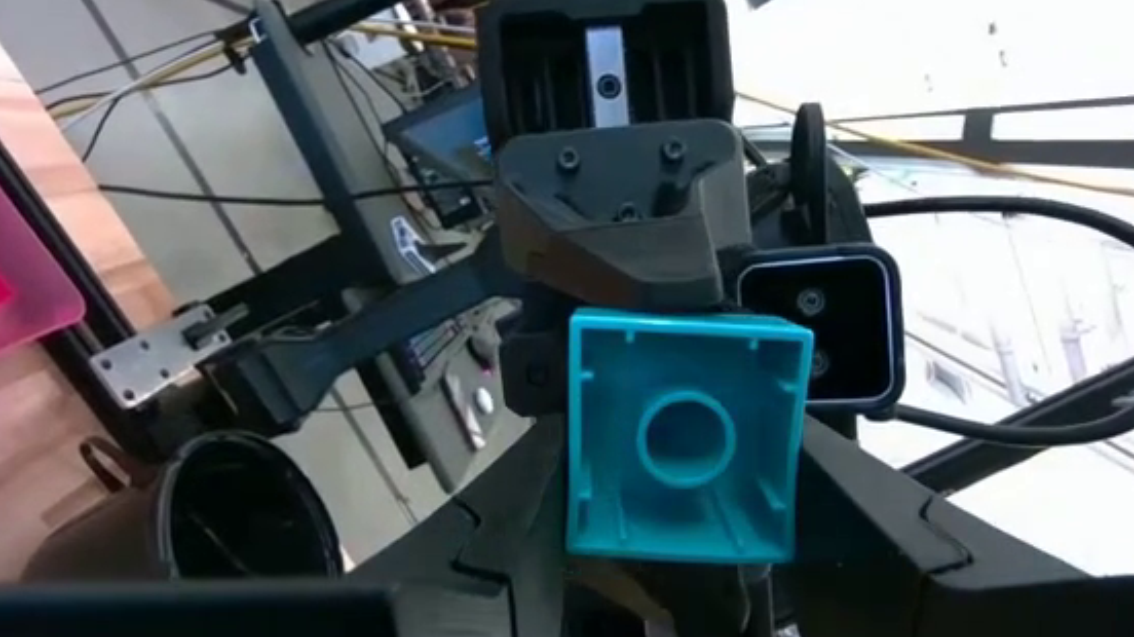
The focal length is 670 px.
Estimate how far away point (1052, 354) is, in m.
2.660
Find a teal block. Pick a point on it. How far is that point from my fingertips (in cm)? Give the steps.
Where the fingertips would meet: pixel (673, 439), depth ≈ 11.0 cm
Teal block: pixel (689, 436), depth ≈ 9.9 cm
Ahead = object depth − fingertip depth = 9.9 − 11.0 = -1.1 cm
Right of the fingertips ≈ 0.1 cm
Down from the fingertips ≈ -0.2 cm
Total distance = √(ahead² + right² + down²) = √((-1.1)² + 0.1² + (-0.2)²) = 1.1 cm
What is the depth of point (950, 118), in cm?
199.7
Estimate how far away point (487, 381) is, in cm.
145.7
